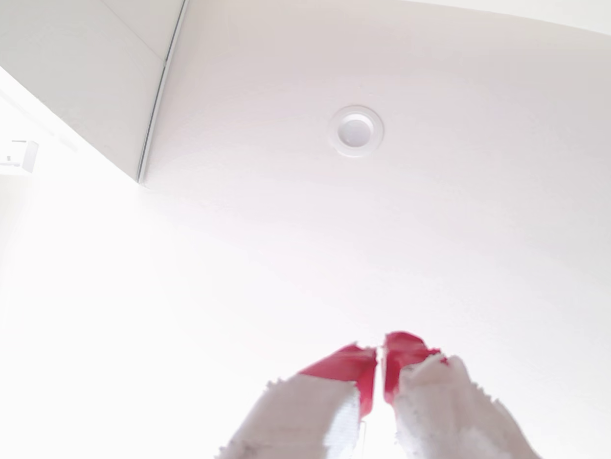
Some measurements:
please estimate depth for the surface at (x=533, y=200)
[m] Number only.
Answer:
0.599
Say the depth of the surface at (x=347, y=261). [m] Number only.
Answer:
0.606
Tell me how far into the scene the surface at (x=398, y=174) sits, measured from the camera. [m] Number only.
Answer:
0.620
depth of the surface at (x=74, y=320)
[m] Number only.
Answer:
0.628
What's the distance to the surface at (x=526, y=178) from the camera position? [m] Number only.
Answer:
0.605
